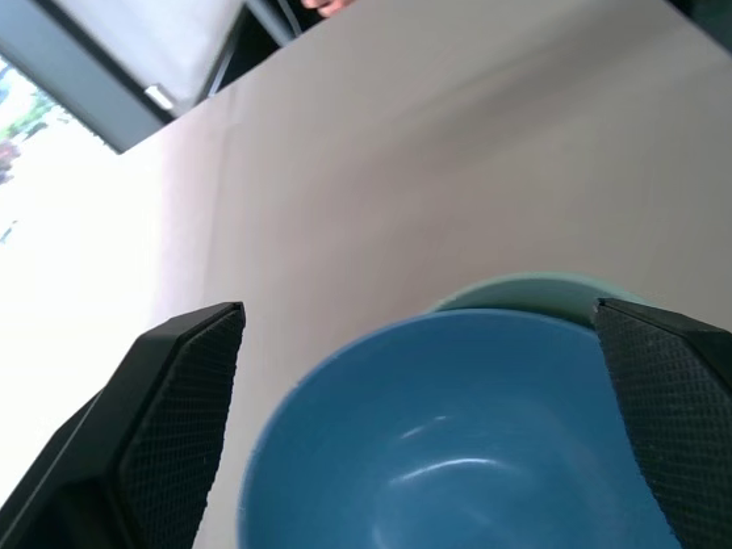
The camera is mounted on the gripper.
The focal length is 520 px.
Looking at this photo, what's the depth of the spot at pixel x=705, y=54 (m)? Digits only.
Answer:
0.278
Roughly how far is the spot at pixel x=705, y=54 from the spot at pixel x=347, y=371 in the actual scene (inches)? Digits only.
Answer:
10.4
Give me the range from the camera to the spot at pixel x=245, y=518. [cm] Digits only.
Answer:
16.5
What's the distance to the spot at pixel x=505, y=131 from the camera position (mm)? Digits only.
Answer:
327
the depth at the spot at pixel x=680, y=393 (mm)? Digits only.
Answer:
74
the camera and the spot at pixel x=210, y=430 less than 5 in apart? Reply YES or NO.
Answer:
YES
